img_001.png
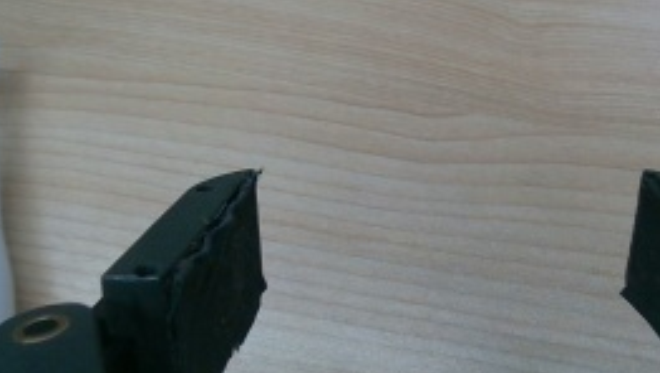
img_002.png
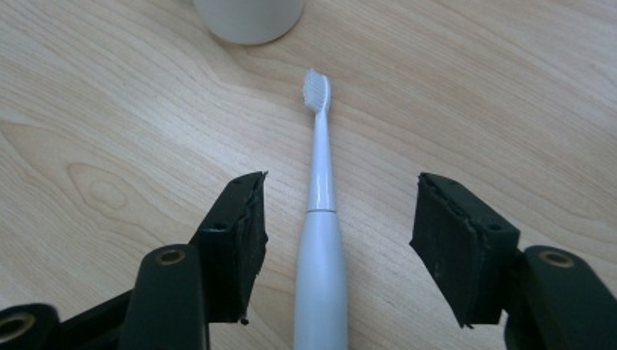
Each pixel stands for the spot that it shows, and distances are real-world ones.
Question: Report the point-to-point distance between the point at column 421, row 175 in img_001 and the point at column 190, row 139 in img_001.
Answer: 77 mm.

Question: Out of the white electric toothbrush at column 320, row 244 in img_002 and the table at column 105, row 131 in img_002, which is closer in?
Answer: The white electric toothbrush.

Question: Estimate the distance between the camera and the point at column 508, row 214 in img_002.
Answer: 177 mm.

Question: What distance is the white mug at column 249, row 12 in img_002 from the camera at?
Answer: 187 mm.

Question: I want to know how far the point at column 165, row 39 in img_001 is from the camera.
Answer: 213 mm.

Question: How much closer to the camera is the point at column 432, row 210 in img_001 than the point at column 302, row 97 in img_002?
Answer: 41 mm.

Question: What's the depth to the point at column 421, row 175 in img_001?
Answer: 168 mm.

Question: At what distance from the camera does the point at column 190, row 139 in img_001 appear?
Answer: 185 mm.

